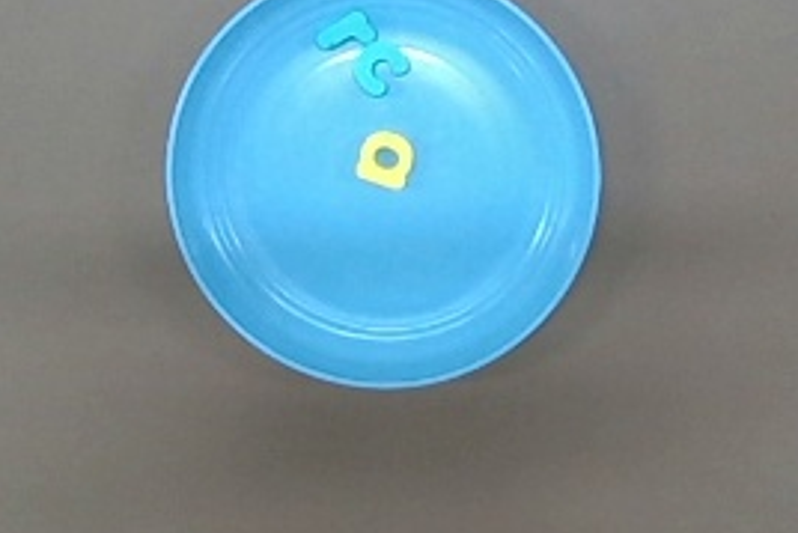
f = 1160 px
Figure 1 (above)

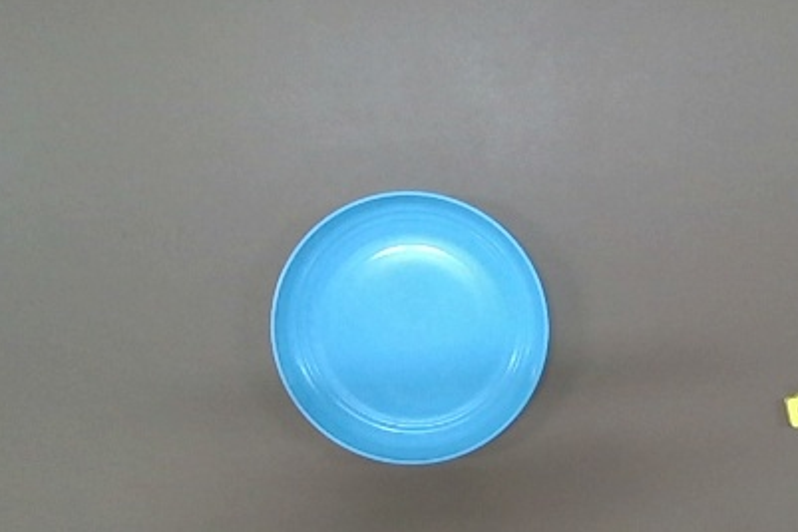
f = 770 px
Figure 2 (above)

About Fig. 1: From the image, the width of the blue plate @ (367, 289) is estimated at 199 millimeters.
